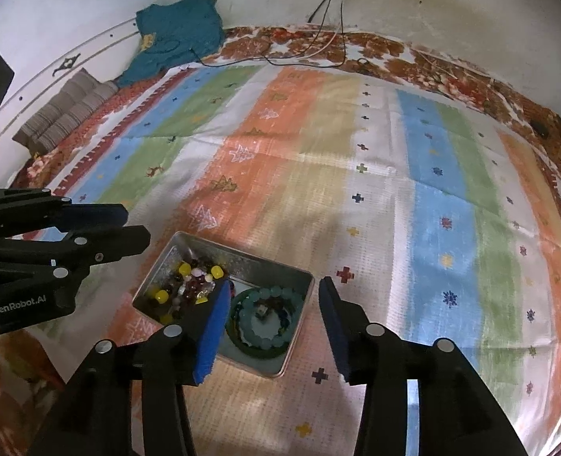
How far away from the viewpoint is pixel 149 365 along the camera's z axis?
0.186ft

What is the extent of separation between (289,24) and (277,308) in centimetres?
106.3

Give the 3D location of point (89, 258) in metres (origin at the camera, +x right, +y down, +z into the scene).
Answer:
(-0.089, 0.014, 0.086)

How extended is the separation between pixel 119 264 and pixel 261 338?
0.202 metres

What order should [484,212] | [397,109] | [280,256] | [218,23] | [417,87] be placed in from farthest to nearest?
1. [218,23]
2. [417,87]
3. [397,109]
4. [484,212]
5. [280,256]

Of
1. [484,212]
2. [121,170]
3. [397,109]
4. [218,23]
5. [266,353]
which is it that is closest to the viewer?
[266,353]

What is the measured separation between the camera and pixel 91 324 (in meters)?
0.207

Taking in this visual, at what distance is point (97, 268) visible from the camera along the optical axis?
0.259 metres

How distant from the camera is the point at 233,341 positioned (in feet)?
0.720

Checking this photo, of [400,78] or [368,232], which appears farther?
[400,78]

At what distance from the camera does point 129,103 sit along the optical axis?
0.545 meters

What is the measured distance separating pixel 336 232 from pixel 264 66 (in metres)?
0.573

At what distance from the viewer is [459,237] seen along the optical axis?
0.907ft

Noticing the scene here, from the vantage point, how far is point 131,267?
25.7cm

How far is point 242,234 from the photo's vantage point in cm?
29.3

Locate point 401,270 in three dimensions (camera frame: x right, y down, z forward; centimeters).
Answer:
(14.1, 5.0, 25.5)

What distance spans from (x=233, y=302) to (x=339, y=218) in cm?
16.4

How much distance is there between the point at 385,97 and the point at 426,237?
394mm

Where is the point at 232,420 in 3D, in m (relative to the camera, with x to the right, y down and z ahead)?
(-0.042, 0.173, 0.164)

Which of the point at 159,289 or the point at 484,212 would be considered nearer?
the point at 159,289

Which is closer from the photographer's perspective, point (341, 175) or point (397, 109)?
point (341, 175)

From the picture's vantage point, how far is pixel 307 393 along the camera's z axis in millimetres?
184

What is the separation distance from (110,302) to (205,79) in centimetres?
61.7
